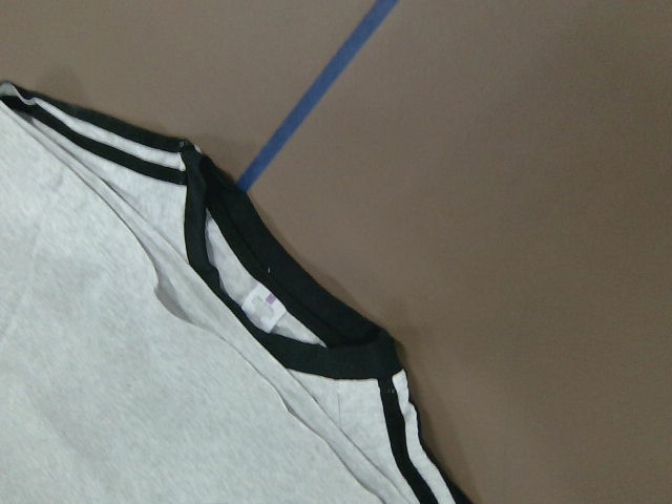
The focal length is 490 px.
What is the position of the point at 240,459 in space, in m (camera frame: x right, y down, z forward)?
(-0.065, 0.141, 0.328)

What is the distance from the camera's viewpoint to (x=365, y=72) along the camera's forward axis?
26.7 cm

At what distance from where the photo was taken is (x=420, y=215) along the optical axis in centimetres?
26.4

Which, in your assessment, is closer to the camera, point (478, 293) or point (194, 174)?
point (478, 293)

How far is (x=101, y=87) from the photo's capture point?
0.339 metres

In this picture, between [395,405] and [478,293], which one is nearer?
[478,293]

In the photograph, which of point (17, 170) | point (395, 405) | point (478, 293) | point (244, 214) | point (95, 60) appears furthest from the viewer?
point (17, 170)

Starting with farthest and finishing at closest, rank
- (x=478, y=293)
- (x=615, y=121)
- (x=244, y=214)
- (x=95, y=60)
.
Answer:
1. (x=95, y=60)
2. (x=244, y=214)
3. (x=478, y=293)
4. (x=615, y=121)

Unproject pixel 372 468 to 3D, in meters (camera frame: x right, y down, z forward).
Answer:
(0.021, 0.131, 0.292)

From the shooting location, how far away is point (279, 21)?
0.279 meters

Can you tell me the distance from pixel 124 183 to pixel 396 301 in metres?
0.209

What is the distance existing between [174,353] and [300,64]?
21.0cm

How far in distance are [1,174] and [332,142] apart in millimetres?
286

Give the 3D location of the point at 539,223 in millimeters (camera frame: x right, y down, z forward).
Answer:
(101, -14, 243)

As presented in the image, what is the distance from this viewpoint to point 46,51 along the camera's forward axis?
35.6 cm

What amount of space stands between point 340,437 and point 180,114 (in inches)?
8.99

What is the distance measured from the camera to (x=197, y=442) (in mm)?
340

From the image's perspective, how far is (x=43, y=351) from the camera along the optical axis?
0.391 metres

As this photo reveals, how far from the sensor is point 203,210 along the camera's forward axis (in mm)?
312

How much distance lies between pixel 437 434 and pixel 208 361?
156 millimetres

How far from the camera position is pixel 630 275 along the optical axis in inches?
9.10

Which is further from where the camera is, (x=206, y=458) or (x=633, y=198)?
(x=206, y=458)

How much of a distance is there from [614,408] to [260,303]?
202 millimetres
